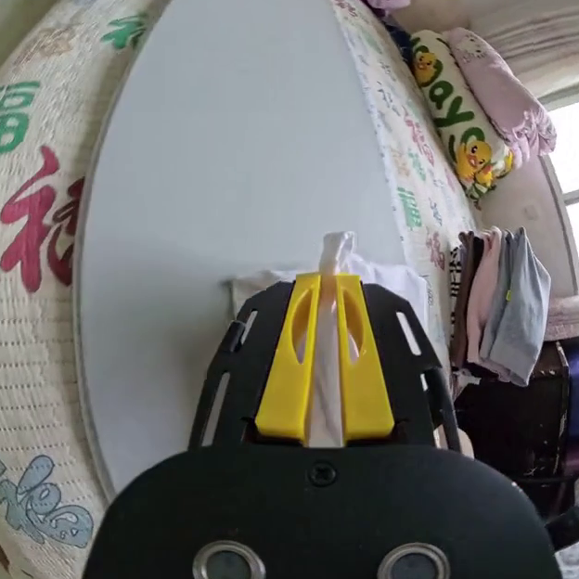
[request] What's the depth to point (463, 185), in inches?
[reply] 44.7
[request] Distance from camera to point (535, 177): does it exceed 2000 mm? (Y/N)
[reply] N
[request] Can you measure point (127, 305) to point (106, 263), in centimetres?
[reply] 3.5
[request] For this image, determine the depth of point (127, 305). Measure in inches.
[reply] 6.8
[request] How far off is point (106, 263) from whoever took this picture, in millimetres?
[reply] 166
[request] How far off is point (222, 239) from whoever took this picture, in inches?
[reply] 9.0
